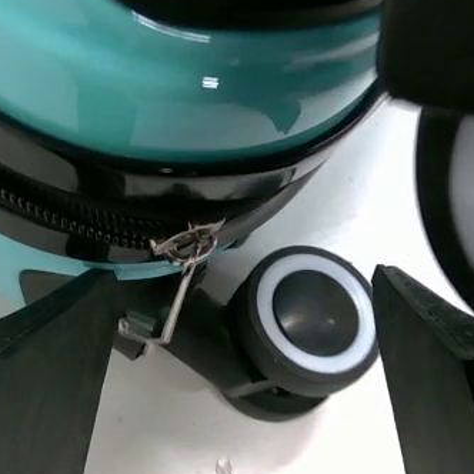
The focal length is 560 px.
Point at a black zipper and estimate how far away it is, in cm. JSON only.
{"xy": [43, 204], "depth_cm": 11.3}
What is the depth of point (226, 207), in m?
0.120
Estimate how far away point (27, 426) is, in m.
0.095
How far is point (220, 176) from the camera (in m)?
0.108
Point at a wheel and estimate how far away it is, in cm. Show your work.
Position in the image: (300, 314)
Edge pixels: (255, 268), (362, 375)
Apparent span = sqrt((362 - 255)^2 + (375 - 268)^2) = 151 px
Actual span ≈ 5.2 cm
Depth = focal length * actual span / apparent span = 560 * 5.2 / 151 = 19.3 cm
